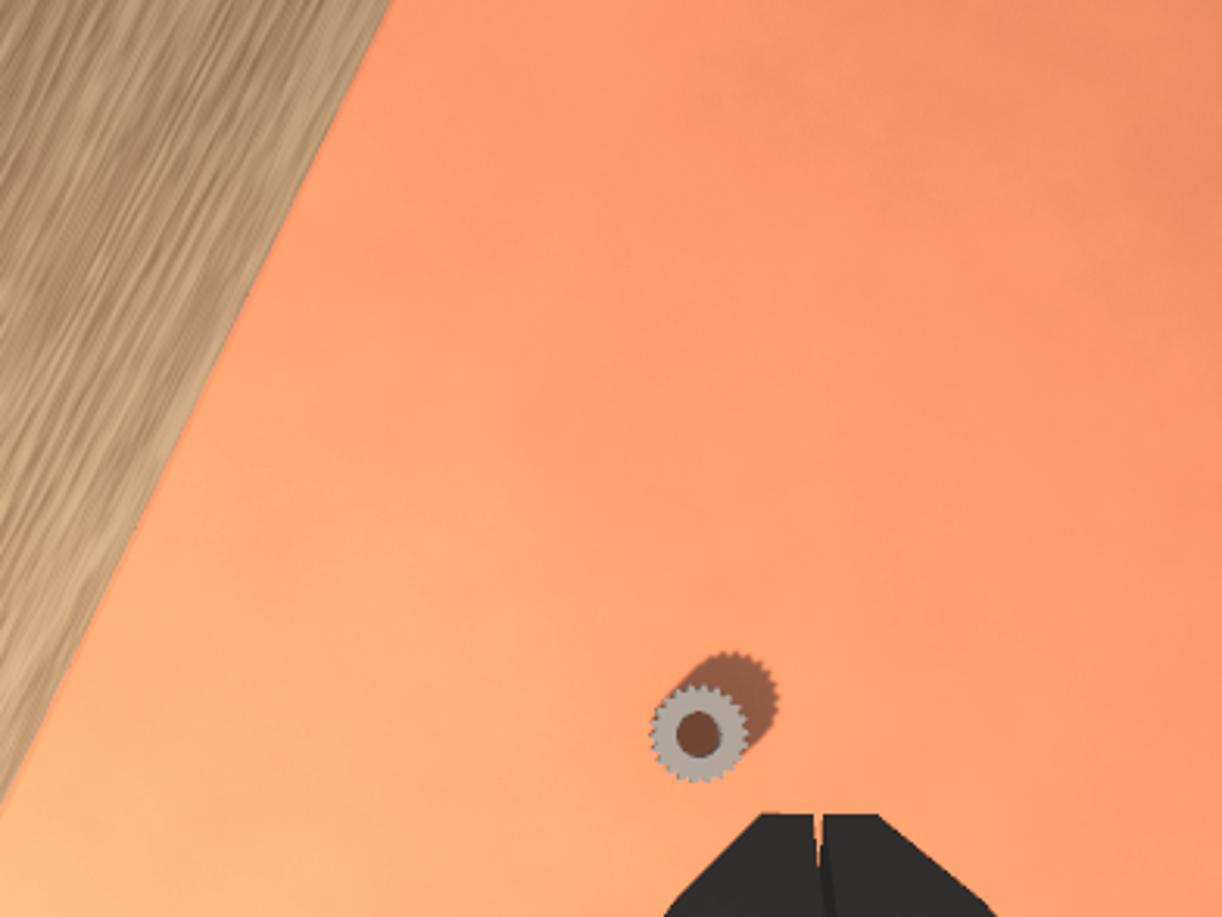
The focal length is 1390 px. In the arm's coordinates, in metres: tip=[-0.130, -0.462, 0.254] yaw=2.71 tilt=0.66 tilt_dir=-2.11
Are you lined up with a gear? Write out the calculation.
Gear: pixel (724, 734)
Where the gripper would land if lowered straight down: (661, 755)
Offset right in the image ≈ 0.016 m
Offset up in the image ≈ 0.005 m
Image right, in the arm's axes = (cos(yaw), sin(yaw)) = (cos(2.71), sin(2.71)) = (-0.908, 0.418)
Image up, in the arm's axes = (-sin(yaw), cos(yaw)) = (-0.418, -0.908)
Move = offset right × image right + offset up × image up = 0.016 × (-0.908, 0.418) + 0.005 × (-0.418, -0.908) = (-0.017, 0.002) m
Goal = tip + move = (-0.130, -0.462) + (-0.017, 0.002) = (-0.147, -0.460) m
Length of the move = √((-0.017)² + 0.002²) = 0.017 m
Lined up (within 0.02 m)? 0.017 < 0.02, so yes
